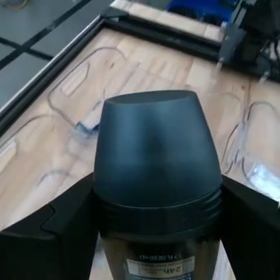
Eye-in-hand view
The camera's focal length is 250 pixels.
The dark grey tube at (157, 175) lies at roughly 76 mm from the camera.
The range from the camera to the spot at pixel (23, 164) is 379 mm.
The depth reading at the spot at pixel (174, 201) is 76 mm.
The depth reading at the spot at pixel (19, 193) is 350 mm.
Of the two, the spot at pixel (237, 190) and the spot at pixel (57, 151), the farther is the spot at pixel (57, 151).
